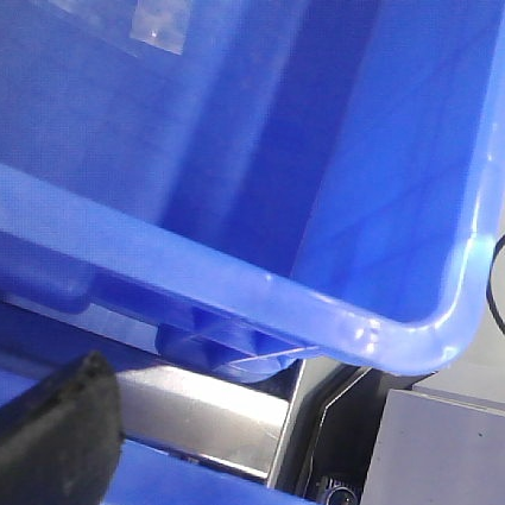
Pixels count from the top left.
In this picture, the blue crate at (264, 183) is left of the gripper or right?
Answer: Left, I think.
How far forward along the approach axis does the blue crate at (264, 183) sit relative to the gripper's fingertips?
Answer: About 10.3 inches along the axis.
